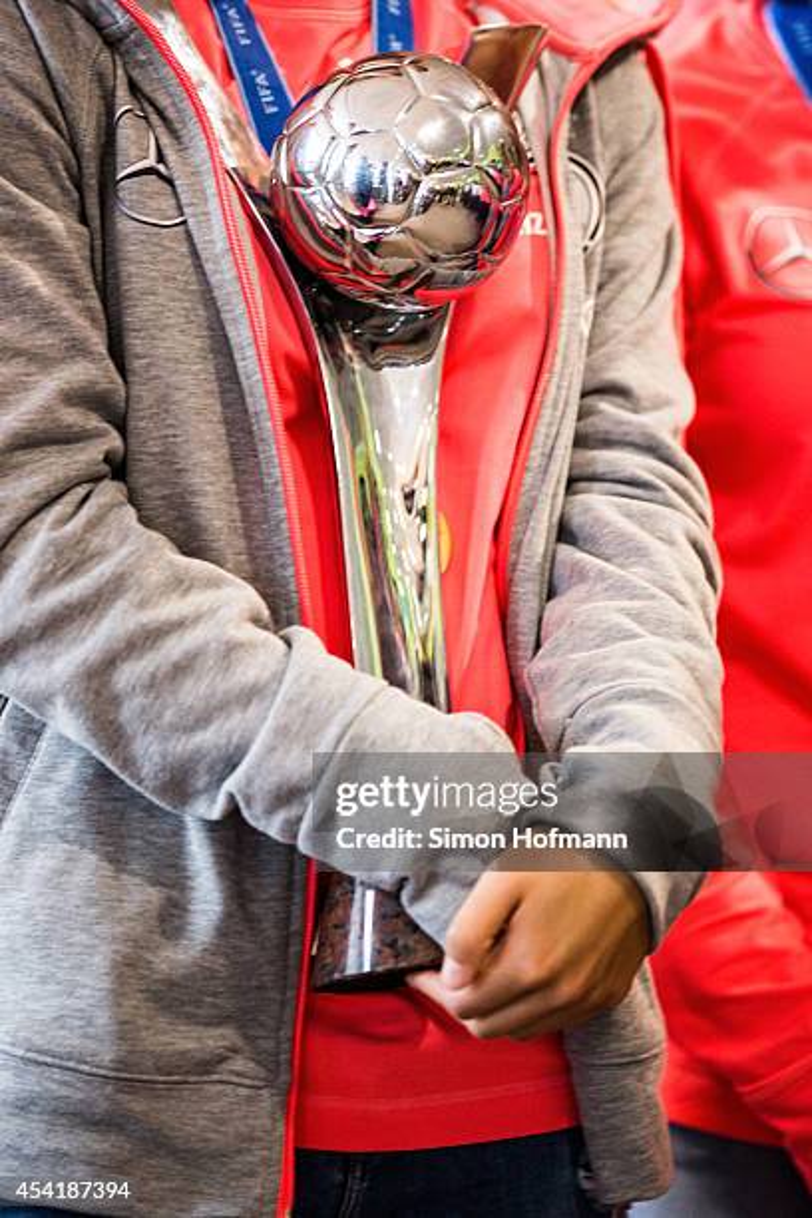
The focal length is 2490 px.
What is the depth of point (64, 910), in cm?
115.4
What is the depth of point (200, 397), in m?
1.20
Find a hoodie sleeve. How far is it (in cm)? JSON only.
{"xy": [629, 508], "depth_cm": 130.0}
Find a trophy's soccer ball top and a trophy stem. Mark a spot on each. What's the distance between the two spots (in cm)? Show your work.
Trophy's soccer ball top: at (401, 182), depth ≈ 118.6 cm
Trophy stem: at (383, 574), depth ≈ 122.9 cm
Gap across the image ≈ 18.6 cm
Depth gap = 122.9 - 118.6 = 4.3 cm
Total distance = √(gap across the image² + depth gap²) = √(18.6² + 4.3²) = 19.1 cm
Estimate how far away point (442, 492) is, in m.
1.27
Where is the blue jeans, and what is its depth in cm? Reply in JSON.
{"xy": [448, 1179], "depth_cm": 121.7}
